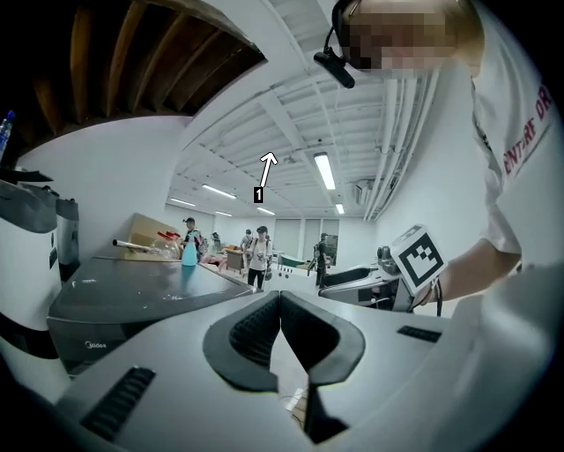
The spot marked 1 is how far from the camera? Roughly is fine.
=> approximately 8 feet
